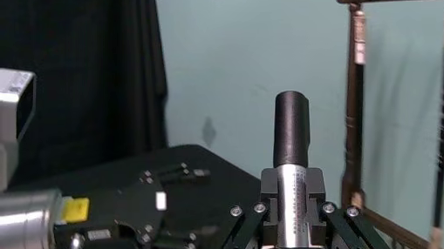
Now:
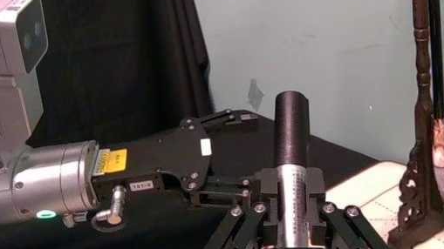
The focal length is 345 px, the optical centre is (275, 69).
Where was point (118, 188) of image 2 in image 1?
[77, 236]
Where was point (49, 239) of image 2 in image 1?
out of view
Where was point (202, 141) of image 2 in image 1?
[158, 194]
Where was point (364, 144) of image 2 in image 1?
hidden
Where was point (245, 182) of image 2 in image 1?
[192, 237]
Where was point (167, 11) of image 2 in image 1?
[133, 42]
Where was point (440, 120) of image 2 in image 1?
[357, 193]
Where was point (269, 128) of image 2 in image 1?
[219, 167]
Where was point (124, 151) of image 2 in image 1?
[86, 200]
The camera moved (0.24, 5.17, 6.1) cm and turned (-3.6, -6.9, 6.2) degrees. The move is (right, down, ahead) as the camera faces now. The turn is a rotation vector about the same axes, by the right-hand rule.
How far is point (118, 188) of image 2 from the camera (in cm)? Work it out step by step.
Same point in image 1: (77, 236)
Lens distortion: small
Corrected for the turn = (77, 236) rotated by (3.6, 6.9, -6.2) degrees = (149, 218)
Parallax in x = 149 - 118 = 31 px
Pixels from centre = 149 - 275 = -126 px
Depth = (focal length * move right - pixels from centre * move ahead) / parallax = (345 * 0.24 - (-126) * 6.1) / 31 = (82.8 - (-768.6)) / 31 = 851.4 / 31 = 27.5 cm
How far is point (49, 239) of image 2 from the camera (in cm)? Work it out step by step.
Same point in image 1: out of view, so can't triangulate
Estimated depth: about 40.9 cm
